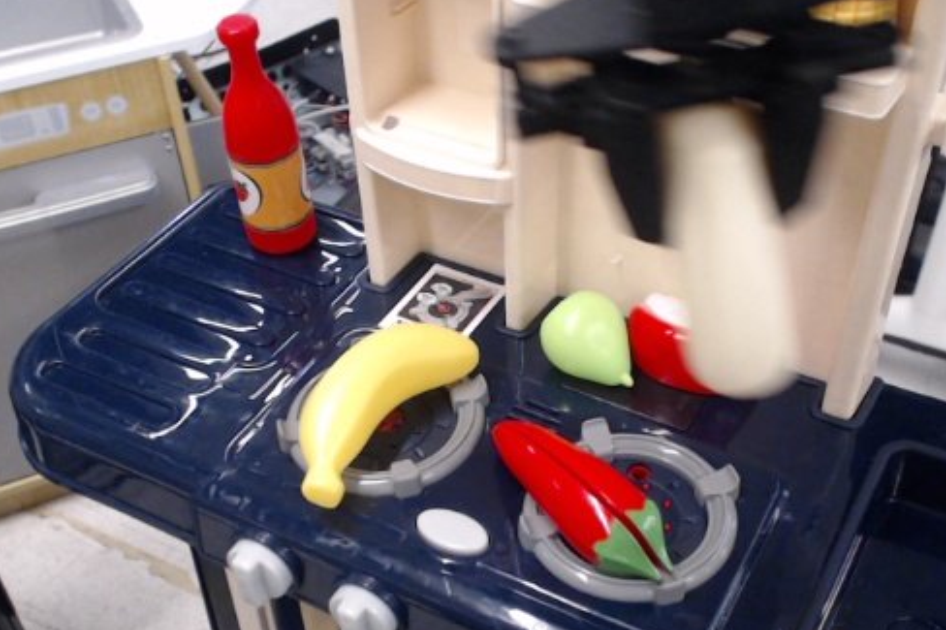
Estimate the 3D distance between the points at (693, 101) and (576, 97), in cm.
3.0
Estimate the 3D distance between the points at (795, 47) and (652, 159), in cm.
4.4
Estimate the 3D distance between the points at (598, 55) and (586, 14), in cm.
1.3
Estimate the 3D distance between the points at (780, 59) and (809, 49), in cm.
0.8
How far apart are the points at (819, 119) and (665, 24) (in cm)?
5.0
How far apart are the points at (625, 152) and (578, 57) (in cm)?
2.9
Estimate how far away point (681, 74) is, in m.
0.30
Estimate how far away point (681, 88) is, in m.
0.30
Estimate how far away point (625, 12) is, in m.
0.29
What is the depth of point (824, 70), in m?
0.29
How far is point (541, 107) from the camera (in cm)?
29.9
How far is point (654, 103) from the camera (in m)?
0.30
